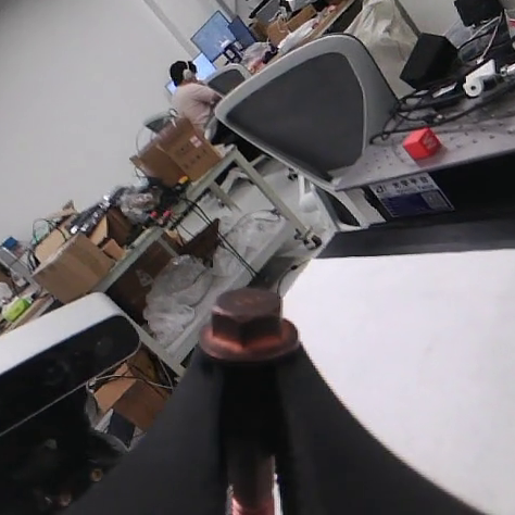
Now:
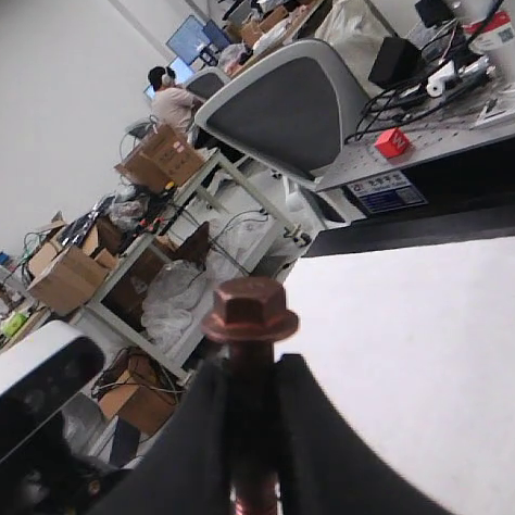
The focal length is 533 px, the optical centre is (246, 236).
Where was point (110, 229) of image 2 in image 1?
[120, 220]
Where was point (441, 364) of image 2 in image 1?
[465, 381]
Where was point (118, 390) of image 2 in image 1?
[115, 383]
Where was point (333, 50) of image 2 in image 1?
[362, 46]
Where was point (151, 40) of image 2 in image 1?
[177, 35]
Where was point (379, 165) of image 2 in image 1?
[406, 166]
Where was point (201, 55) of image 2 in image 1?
[225, 52]
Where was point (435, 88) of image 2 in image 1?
[473, 87]
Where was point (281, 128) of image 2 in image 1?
[302, 126]
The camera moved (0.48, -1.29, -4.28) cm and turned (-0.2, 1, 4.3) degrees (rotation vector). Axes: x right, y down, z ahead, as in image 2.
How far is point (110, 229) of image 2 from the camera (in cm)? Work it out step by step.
Same point in image 1: (120, 220)
Lens distortion: small
Without the rotation = (120, 220) rotated by (0.2, -1, -4.3) degrees = (109, 228)
Disparity in x = 109 − 110 = -1 px, too small to triangulate
Depth by eye ≈ 292.1 cm
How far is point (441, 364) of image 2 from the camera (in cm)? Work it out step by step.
Same point in image 1: (465, 381)
Lens distortion: small
Without the rotation = (465, 381) rotated by (0.2, -1, -4.3) degrees = (464, 362)
Disparity in x = 464 − 441 = 23 px
Pixels from centre = 464 − 246 = 218 px
Depth = (focal length × move right − pixels from centre × move ahead) / disparity = (533 × 0.48 − 218 × (-4.28)) / 23 = (255.84 − (-933.04)) / 23 = 1188.88 / 23 = 51.7 cm
